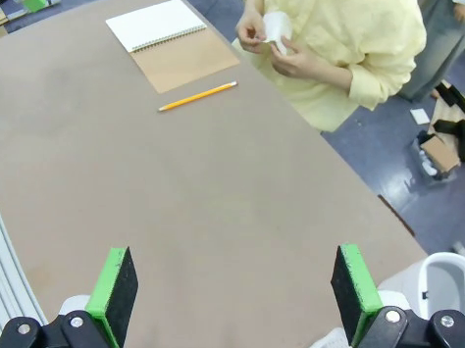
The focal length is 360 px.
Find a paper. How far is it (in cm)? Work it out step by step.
Pixel: (276, 29)
Opposite edges: (264, 33), (291, 31)
Size in the image = √((291 − 264)² + (33 − 31)²) = 27 px
True size ≈ 6.6 cm
Distance from the camera = focal length × true size ÷ size in the image = 360 × 6.6 ÷ 27 = 88.0 cm
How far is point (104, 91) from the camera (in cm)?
66.9
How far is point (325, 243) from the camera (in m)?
0.581
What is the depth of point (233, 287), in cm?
51.5
